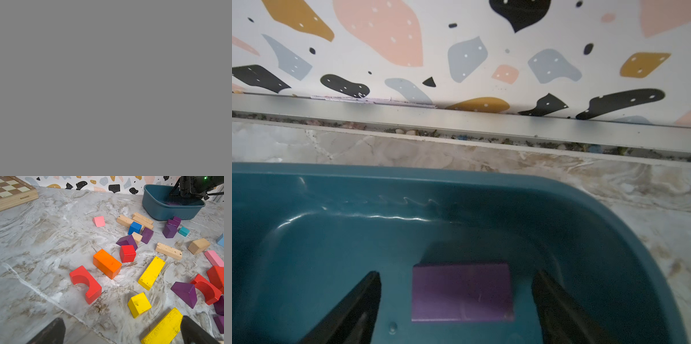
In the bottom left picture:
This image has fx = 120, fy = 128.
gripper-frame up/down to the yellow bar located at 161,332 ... down by 4.0 inches
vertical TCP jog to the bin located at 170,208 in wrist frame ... up by 1.7 inches
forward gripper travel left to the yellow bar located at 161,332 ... 2.1 inches
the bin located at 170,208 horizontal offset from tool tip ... right by 6.5 inches
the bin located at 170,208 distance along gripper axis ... 14.5 inches
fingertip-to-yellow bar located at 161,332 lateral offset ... right by 2.5 inches
